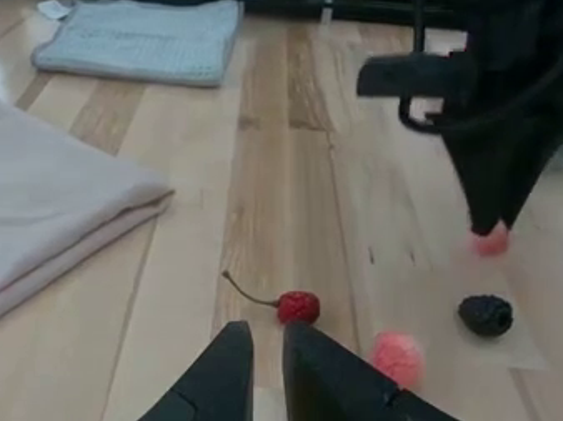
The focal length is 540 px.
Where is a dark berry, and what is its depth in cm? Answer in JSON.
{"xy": [485, 312], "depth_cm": 28.2}
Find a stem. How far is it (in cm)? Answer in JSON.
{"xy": [225, 275], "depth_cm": 31.3}
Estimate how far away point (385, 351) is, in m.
0.25
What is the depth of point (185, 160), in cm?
40.5
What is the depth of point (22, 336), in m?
0.27
